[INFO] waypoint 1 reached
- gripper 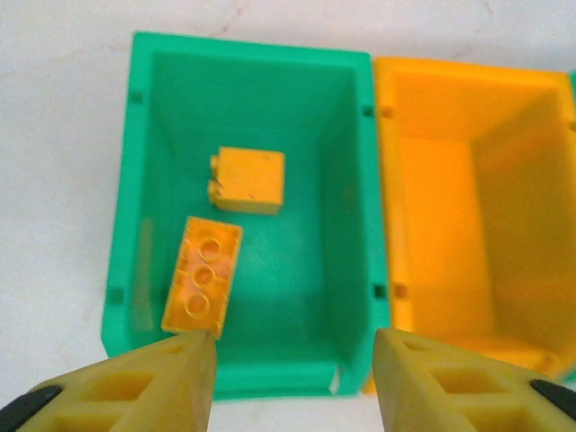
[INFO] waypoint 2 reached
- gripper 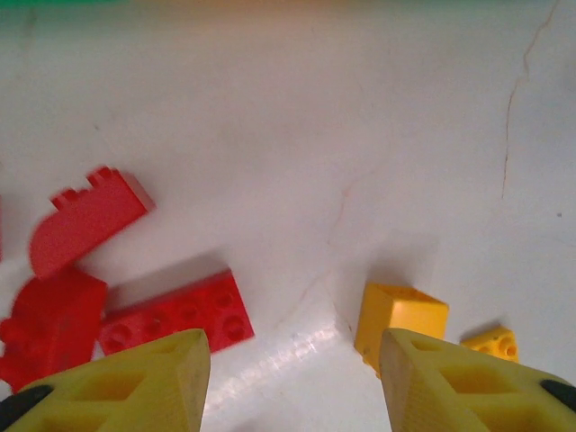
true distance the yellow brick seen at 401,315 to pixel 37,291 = 161 millimeters
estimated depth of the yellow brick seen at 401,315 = 169 millimeters
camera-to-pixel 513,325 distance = 224 millimeters
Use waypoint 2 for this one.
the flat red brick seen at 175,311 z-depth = 156 millimeters
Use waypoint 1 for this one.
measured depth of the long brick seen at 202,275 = 201 millimeters
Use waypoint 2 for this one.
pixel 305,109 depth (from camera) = 183 millimeters
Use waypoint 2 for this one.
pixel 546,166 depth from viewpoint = 221 millimeters
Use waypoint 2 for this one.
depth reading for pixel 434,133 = 201 millimeters
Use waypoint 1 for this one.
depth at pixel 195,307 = 196 millimeters
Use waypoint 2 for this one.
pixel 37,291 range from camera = 145 millimeters
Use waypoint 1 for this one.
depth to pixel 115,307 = 141 millimeters
